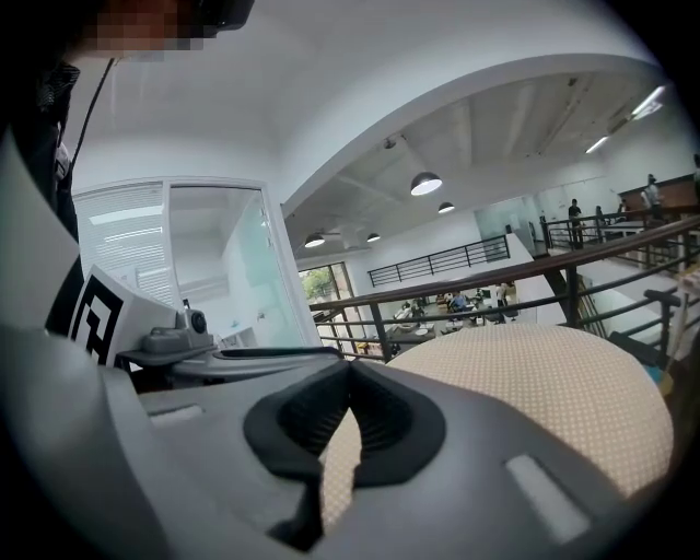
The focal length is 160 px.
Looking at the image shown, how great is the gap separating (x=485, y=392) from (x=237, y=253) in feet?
6.44

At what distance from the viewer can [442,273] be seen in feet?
22.52

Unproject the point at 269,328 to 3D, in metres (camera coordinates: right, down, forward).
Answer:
(-0.853, 0.519, 1.562)

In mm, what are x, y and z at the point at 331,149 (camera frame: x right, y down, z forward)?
(-183, -1170, 1263)

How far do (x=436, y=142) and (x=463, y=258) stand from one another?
15.548 feet

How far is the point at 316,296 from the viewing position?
6.80 meters

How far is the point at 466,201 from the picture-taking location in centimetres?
557.8

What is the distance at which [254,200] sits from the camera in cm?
159.3

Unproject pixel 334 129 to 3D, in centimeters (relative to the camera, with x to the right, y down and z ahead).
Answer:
(-16.7, -137.9, 121.4)

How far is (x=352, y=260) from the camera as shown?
8.18 m

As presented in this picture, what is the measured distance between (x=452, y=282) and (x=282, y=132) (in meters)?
2.67

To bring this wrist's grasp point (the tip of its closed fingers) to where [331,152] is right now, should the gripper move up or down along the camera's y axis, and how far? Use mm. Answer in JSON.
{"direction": "up", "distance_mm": 1185}

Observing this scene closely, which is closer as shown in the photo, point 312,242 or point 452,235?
point 312,242

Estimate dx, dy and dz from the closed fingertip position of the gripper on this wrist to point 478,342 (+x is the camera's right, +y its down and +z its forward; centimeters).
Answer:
(60.0, 25.0, 52.8)

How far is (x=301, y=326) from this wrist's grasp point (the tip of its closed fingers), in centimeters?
178.2

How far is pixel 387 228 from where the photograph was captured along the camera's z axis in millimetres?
7618

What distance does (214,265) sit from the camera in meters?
1.23

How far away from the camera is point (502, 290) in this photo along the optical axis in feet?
19.77

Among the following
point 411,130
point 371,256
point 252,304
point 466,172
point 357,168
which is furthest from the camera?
point 371,256

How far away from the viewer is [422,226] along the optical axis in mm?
7123

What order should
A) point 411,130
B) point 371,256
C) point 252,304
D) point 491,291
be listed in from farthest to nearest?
point 371,256 → point 491,291 → point 411,130 → point 252,304

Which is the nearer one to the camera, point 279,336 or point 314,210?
point 279,336

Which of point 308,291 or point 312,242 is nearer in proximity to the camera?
point 312,242

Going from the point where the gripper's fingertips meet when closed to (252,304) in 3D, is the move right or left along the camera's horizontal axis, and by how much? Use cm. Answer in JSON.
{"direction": "left", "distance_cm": 97.5}

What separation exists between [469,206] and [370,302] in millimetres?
6992

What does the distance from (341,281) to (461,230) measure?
19.371ft

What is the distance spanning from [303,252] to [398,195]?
4.27m
